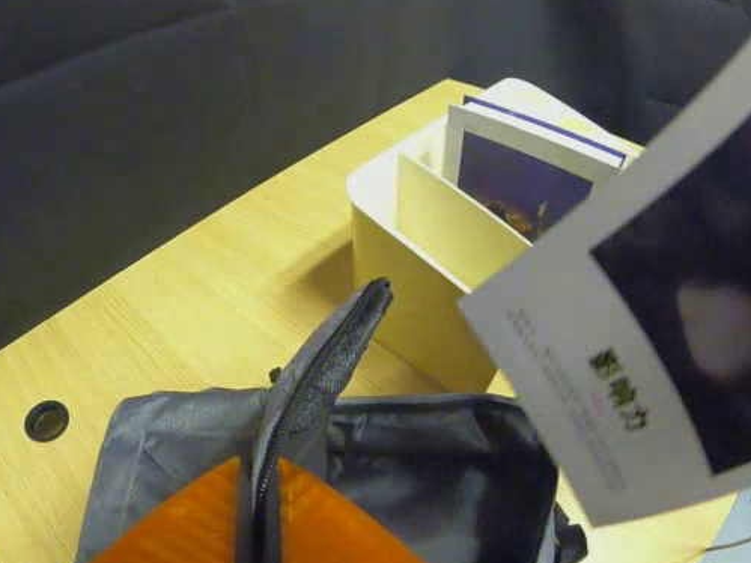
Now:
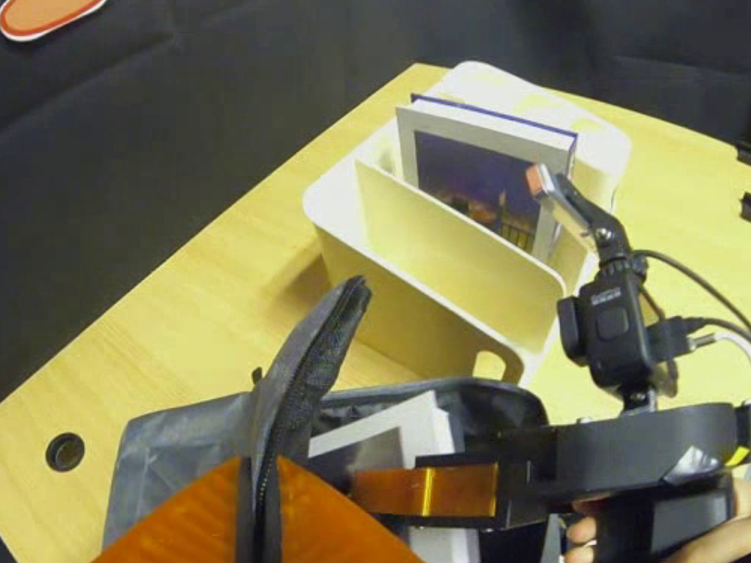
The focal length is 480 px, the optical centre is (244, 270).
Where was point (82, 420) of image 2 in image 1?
[69, 389]
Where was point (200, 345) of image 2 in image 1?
[206, 326]
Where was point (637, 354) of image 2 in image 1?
moved
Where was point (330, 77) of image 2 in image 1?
[369, 76]
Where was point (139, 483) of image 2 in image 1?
[130, 468]
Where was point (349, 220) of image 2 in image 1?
[390, 212]
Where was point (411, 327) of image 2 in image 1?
[429, 332]
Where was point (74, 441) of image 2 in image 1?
[58, 410]
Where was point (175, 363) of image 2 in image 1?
[176, 340]
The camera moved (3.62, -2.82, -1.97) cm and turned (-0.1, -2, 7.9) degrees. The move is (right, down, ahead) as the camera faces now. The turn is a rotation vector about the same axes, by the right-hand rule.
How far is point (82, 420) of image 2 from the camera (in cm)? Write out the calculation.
Same point in image 1: (69, 389)
Lens distortion: too large to triangulate
Estimated depth ≈ 52.5 cm
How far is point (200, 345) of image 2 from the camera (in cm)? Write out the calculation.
Same point in image 1: (206, 326)
Lens distortion: too large to triangulate
Estimated depth ≈ 56.3 cm
